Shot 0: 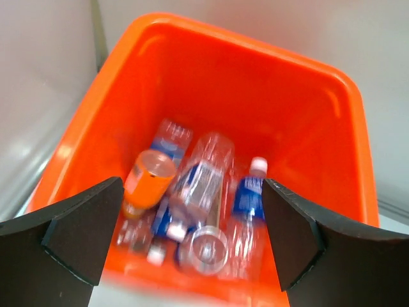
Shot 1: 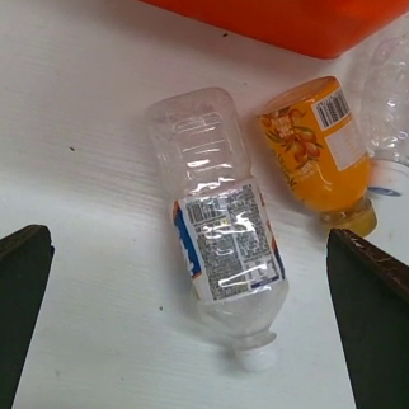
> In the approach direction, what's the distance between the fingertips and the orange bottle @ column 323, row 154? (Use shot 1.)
0.149 m.
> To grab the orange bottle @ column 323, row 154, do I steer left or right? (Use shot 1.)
Right.
